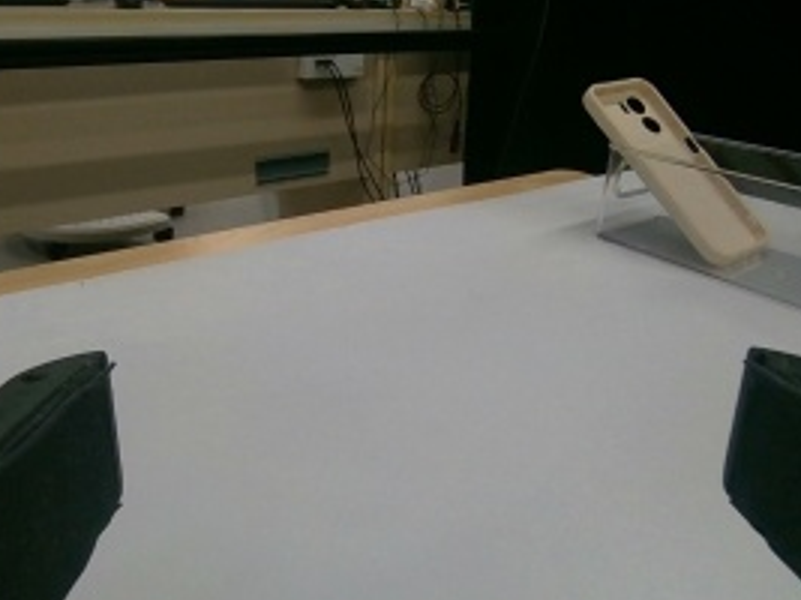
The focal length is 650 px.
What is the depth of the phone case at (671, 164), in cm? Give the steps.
Real size: about 17.4 cm
Edges: (606, 81), (746, 258)
Apparent size = sqrt((746 - 606)^2 + (258 - 81)^2) = 226 px
Depth = focal length * real size / apparent size = 650 * 17.4 / 226 = 50.0 cm
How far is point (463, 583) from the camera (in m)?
0.214
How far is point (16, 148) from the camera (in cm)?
130.5
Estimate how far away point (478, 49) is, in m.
1.581
